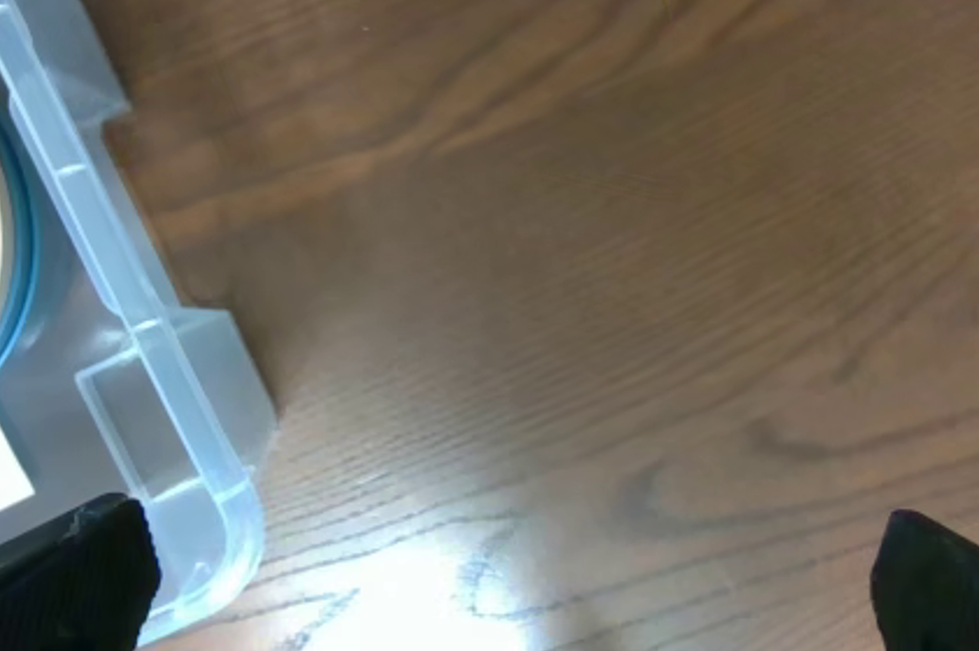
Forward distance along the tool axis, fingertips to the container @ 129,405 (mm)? 219
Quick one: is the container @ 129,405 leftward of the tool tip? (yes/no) Yes.
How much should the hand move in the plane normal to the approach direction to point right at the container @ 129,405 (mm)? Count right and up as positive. (-173, -121)
